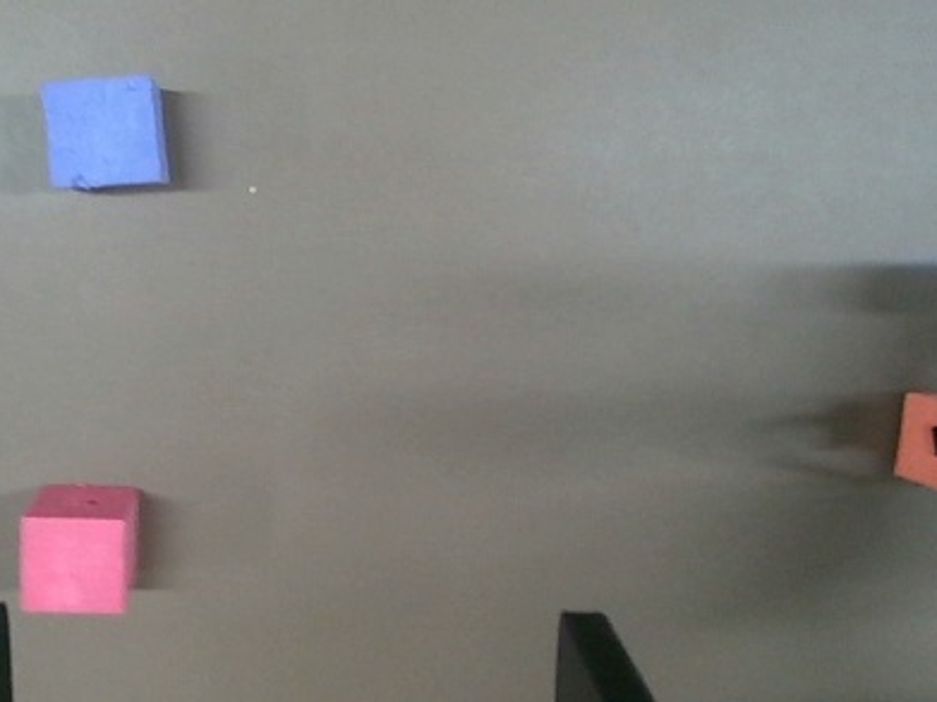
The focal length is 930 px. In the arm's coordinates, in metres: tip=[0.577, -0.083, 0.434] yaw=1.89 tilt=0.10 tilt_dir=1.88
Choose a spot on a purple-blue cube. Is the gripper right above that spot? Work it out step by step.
Purple-blue cube: pixel (104, 120)
Spot straight below the gripper: (258, 350)
Error right in the picture: about -0.083 m
Error up in the picture: about 0.139 m
Picture right, in the arm's axes = (cos(yaw), sin(yaw)) = (cos(1.89), sin(1.89)) = (-0.314, 0.949)
Picture up, in the arm's axes = (-sin(yaw), cos(yaw)) = (-0.949, -0.314)
Move = error right * picture right + error up * picture up = -0.083 * (-0.314, 0.949) + 0.139 * (-0.949, -0.314) = (-0.106, -0.122) m
Goal = tip + move = (0.577, -0.083) + (-0.106, -0.122) = (0.471, -0.205) m
Distance to move = sqrt((-0.106)^2 + (-0.122)^2) = 0.162 m
Lined up (within 0.02 m)? 0.162 >= 0.02, so no
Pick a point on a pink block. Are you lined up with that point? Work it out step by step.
Pink block: pixel (77, 528)
Spot straight below the gripper: (258, 350)
Error right in the picture: about -0.109 m
Error up in the picture: about -0.095 m
Picture right, in the arm's axes = (cos(yaw), sin(yaw)) = (cos(1.89), sin(1.89)) = (-0.314, 0.949)
Picture up, in the arm's axes = (-sin(yaw), cos(yaw)) = (-0.949, -0.314)
Move = error right * picture right + error up * picture up = -0.109 * (-0.314, 0.949) + (-0.095) * (-0.949, -0.314) = (0.124, -0.074) m
Goal = tip + move = (0.577, -0.083) + (0.124, -0.074) = (0.701, -0.157) m
Distance to move = sqrt(0.124^2 + (-0.074)^2) = 0.144 m
Lined up (within 0.02 m)? 0.144 >= 0.02, so no
